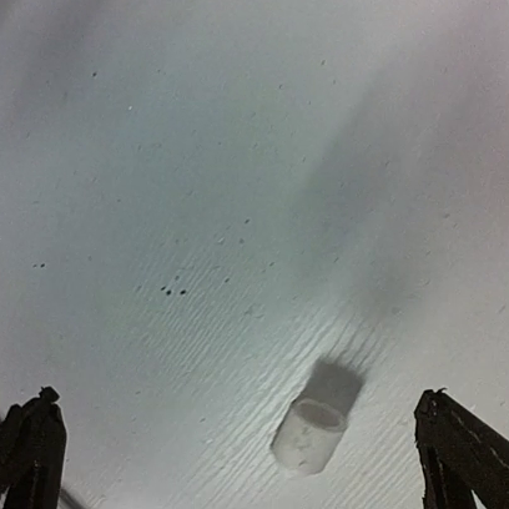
- Do I correct left or right to get aligned with the white fitting at pixel (311, 431)?
- Confirmed: right.
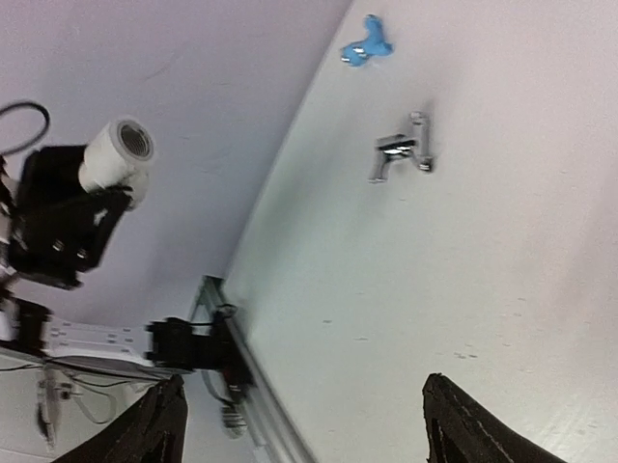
- Do I correct left or right to get aligned with the shiny silver faucet at pixel (398, 147)?
- Confirmed: right.
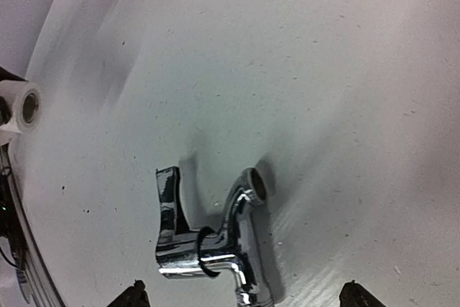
- Do I correct left or right to get aligned with the silver faucet at pixel (187, 253)?
- Confirmed: left.
